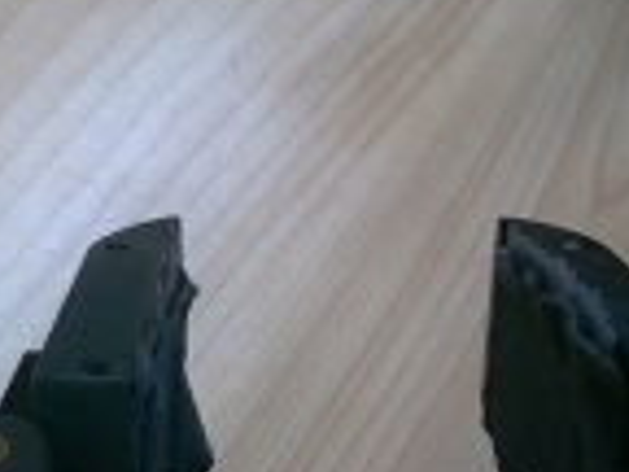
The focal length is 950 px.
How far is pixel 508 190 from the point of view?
0.681 ft

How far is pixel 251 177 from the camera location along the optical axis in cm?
19.1

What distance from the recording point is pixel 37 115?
0.18 m

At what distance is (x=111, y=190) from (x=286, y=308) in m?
0.04

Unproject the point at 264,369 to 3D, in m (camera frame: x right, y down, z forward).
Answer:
(-0.010, 0.025, 0.174)

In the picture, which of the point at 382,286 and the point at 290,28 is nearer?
the point at 382,286

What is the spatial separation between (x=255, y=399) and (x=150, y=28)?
82mm

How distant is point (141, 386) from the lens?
0.08 metres

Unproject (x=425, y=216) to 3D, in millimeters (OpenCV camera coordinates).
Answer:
(22, -4, 198)

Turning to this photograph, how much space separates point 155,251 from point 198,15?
117mm

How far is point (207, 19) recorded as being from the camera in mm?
204

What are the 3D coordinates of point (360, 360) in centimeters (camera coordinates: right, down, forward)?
(0.8, 2.4, 18.0)

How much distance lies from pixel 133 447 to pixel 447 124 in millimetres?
147

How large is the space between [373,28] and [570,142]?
0.05 m

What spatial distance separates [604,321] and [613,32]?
16.9 cm

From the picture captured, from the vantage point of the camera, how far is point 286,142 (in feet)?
0.65

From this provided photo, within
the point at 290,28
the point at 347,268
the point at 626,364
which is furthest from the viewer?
the point at 290,28

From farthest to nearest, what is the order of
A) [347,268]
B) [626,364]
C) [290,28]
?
[290,28], [347,268], [626,364]

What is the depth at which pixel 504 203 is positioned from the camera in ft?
0.68

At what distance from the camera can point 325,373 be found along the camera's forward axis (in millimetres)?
177

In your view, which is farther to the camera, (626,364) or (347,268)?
(347,268)

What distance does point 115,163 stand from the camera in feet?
0.60

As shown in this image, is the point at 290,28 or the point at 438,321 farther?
the point at 290,28
